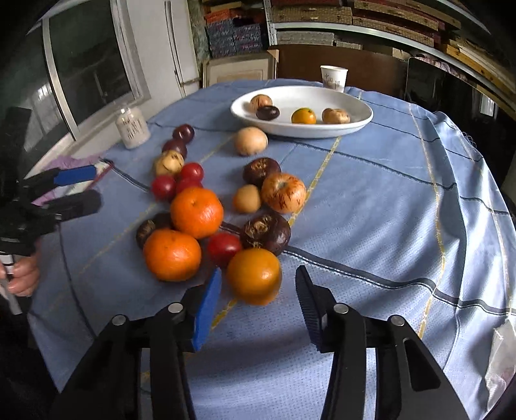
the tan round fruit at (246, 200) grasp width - 25 mm
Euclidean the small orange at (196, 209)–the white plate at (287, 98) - 369 mm
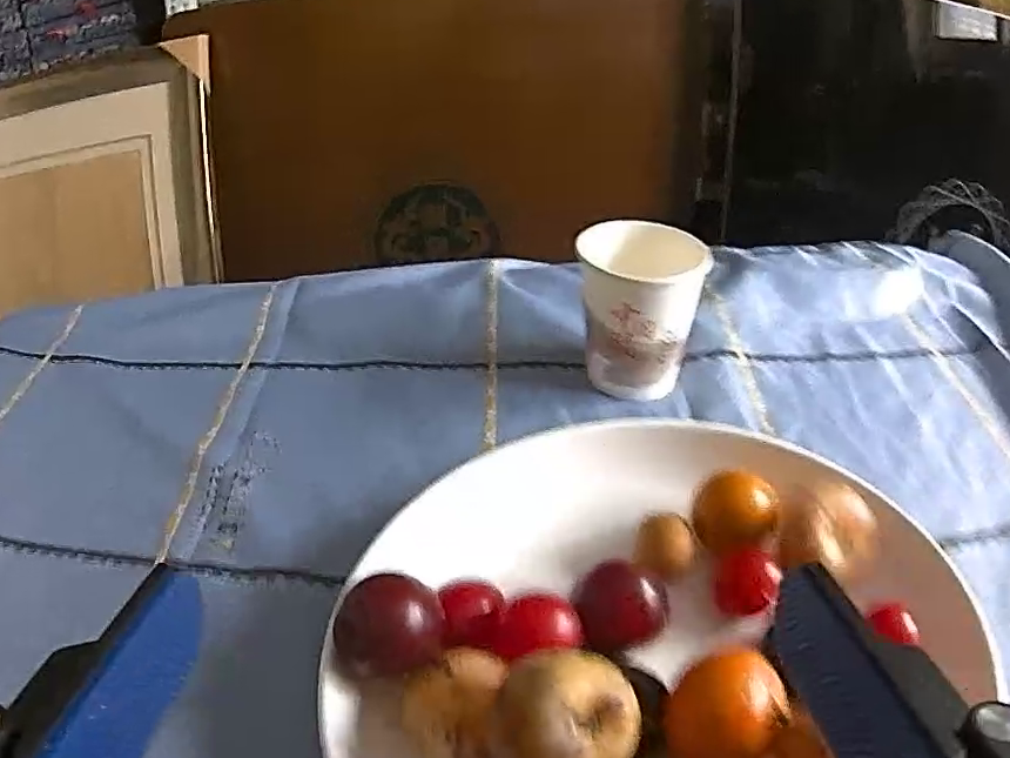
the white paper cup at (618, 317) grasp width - 60 mm
